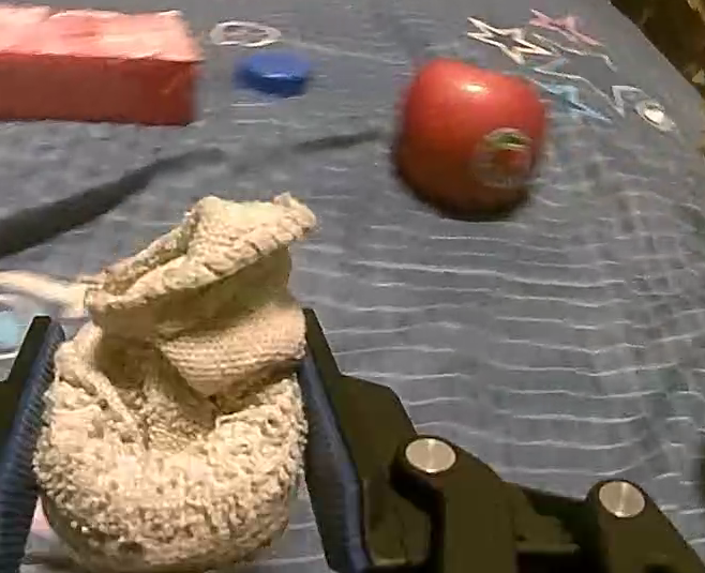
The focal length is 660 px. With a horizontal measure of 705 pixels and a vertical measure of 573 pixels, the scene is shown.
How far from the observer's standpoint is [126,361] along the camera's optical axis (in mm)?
105

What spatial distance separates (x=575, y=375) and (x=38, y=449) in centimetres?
23.0

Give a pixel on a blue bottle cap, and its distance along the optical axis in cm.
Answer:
[274,75], 35.4 cm

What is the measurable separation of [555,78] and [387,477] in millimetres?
458

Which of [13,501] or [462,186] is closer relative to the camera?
[13,501]

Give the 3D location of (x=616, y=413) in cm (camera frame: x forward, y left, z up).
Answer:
(26.2, -11.4, -5.6)

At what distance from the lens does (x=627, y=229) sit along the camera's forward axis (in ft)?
1.170

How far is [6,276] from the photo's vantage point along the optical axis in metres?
0.220

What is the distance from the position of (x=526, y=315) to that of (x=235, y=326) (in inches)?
8.17

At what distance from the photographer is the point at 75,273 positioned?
0.232 m

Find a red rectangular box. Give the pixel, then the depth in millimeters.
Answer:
[63, 64], 272 millimeters

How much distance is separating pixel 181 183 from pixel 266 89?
100 mm

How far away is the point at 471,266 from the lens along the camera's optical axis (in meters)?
0.301

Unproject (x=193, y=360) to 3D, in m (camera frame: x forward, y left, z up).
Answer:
(0.101, 0.024, -0.012)

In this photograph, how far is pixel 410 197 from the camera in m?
0.326

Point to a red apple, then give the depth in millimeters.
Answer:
(473, 136), 307 millimeters

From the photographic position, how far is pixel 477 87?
312 millimetres

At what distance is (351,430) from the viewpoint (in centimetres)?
9.2

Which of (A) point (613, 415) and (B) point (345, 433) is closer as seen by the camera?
(B) point (345, 433)

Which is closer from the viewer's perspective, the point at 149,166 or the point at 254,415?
the point at 254,415

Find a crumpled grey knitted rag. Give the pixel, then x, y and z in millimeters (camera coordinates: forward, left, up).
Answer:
[181,412], at (104, 27, -21)
